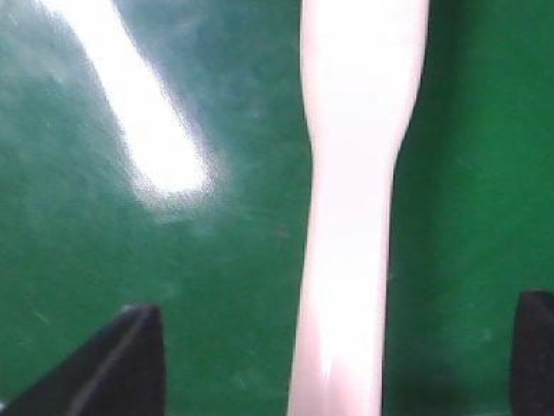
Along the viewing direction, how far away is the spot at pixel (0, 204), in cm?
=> 27.1 centimeters
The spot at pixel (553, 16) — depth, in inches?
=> 9.9 inches
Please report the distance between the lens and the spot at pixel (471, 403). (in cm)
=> 25.5 centimeters
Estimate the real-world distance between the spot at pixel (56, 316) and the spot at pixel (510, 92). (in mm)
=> 185 millimeters
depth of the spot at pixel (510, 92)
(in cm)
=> 25.2 centimeters
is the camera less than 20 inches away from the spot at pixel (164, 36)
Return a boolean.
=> True
